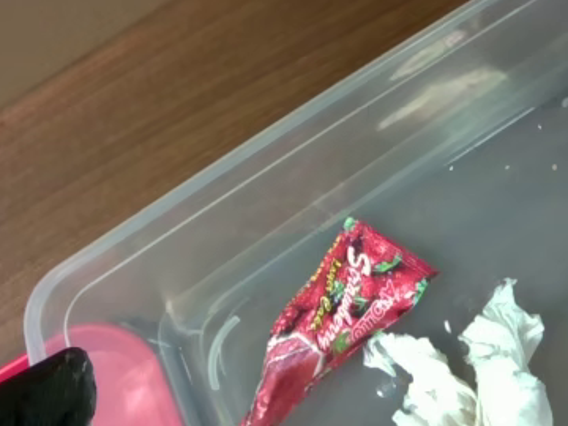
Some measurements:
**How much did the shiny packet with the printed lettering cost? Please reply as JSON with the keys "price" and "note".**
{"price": null, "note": "The photo can't show what the packet cost, so I can't tell."}

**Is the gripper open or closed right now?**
I can't tell, because only one dark shape that may be part of the gripper shows at the lower left edge.

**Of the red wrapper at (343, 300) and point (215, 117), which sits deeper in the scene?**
Point (215, 117)

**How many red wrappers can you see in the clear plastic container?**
There is one red wrapper in the container.

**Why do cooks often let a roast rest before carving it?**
Resting helps the meat hold on to its juices when it is cut.

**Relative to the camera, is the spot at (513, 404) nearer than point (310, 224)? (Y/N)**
Y

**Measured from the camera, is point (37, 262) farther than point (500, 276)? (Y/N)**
Y

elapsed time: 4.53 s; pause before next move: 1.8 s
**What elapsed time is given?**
4.53 s

